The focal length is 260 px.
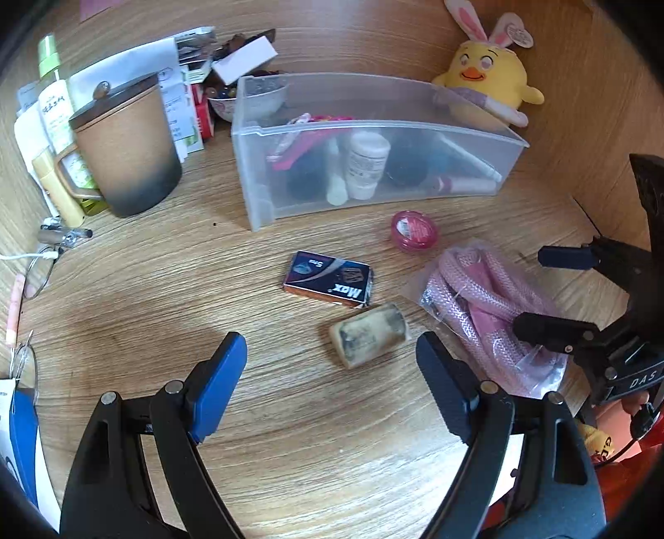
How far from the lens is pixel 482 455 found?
1.62 inches

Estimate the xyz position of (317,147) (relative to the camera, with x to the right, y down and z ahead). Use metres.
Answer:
(-0.009, -0.071, 0.138)

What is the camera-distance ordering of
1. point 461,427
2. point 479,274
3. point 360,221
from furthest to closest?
1. point 360,221
2. point 479,274
3. point 461,427

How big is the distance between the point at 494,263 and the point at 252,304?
0.154 metres

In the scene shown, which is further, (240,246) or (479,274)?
(240,246)

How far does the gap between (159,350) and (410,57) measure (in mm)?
521

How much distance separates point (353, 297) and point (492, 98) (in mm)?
374

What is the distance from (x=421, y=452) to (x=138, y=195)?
0.273m

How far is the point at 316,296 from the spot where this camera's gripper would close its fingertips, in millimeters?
26

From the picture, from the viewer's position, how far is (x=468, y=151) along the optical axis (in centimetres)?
16.8

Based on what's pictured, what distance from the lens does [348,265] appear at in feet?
0.509

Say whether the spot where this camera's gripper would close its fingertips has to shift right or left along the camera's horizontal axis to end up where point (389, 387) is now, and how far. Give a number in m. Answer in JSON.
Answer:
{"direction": "right", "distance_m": 0.030}

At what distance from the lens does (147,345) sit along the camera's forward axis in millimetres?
120

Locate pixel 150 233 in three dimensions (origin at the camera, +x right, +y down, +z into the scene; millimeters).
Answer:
(-151, -29, 171)

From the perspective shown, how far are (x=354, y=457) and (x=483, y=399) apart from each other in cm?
7.2

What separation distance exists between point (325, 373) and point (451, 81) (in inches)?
18.55

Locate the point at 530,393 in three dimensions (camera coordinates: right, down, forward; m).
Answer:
(0.106, 0.067, 0.093)

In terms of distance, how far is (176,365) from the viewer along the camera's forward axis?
11.7 cm

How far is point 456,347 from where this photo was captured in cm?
13.4

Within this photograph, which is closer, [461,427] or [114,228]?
[461,427]

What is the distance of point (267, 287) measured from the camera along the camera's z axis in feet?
0.497

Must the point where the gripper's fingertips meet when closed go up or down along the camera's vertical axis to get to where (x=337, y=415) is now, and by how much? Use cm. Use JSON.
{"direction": "down", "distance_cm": 3.8}

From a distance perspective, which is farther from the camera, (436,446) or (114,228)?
(114,228)

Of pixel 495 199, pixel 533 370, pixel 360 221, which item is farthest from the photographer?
pixel 495 199

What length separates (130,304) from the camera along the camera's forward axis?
13.4 cm

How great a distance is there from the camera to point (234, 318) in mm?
138

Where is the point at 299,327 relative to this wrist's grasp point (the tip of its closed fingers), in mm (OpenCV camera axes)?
(-18, -2, 8)
